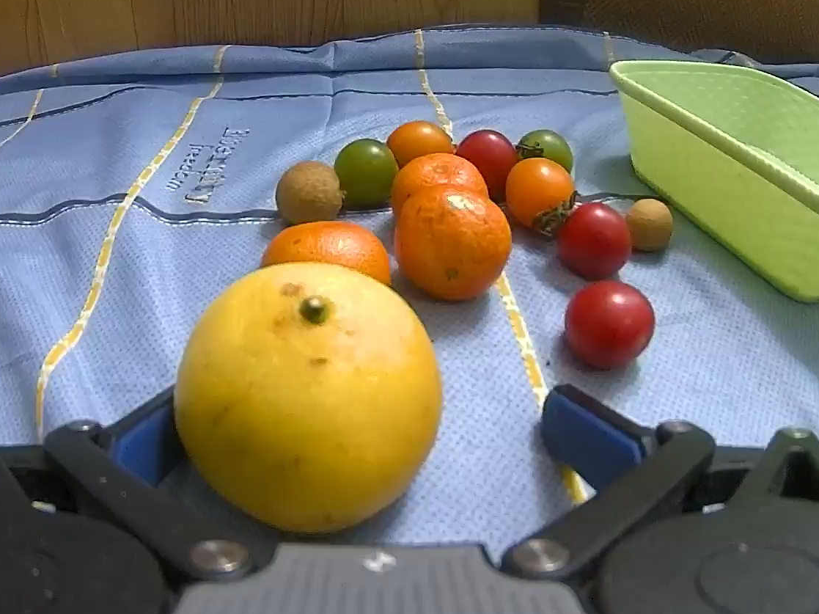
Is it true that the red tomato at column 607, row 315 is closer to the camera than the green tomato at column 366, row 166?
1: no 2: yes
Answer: 2: yes
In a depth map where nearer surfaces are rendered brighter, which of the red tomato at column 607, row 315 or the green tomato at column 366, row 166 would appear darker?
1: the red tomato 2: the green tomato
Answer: 2: the green tomato
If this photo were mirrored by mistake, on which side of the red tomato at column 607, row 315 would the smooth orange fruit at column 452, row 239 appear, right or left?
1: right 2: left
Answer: 1: right
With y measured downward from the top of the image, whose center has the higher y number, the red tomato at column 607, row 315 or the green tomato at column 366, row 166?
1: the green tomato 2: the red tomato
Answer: 2: the red tomato
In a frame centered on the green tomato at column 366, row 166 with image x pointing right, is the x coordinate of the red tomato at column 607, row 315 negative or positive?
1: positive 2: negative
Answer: 1: positive
